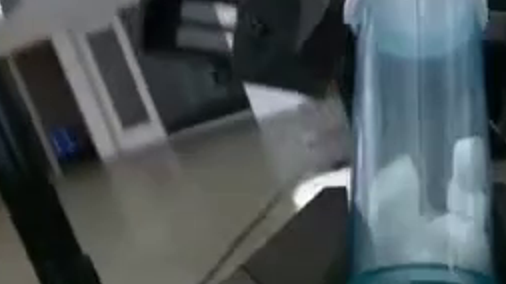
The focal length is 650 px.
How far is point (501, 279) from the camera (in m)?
0.090
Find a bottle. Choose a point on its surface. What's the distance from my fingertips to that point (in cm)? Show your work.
Where the fingertips would meet: pixel (411, 209), depth ~ 10.9 cm
Bottle: pixel (423, 283), depth ~ 8.8 cm
Forward = object depth - fingertip depth = 8.8 - 10.9 = -2.1 cm
Right of the fingertips ~ 0.0 cm
Down from the fingertips ~ 0.7 cm
Total distance = sqrt(forward**2 + right**2 + down**2) = sqrt((-2.1)**2 + 0.0**2 + 0.7**2) = 2.2 cm
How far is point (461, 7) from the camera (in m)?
0.115
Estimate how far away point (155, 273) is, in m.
3.844
